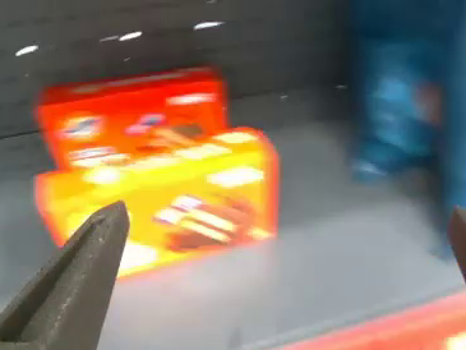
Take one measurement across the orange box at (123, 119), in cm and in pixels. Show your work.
True span ≈ 18.4 cm
Edges: (42, 130), (225, 106)
Span in the image = √((225 - 42)² + (130 - 106)²) = 185 px
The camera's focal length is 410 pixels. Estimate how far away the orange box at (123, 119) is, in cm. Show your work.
Depth = focal length · true span / span in the image = 410 · 18.4 / 185 = 40.8 cm
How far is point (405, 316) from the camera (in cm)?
34.2
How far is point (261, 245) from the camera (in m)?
0.399
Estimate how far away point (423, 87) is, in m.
0.407
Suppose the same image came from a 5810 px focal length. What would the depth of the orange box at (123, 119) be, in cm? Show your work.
Depth = focal length · true span / span in the image = 5810 · 18.4 / 185 = 577.9 cm
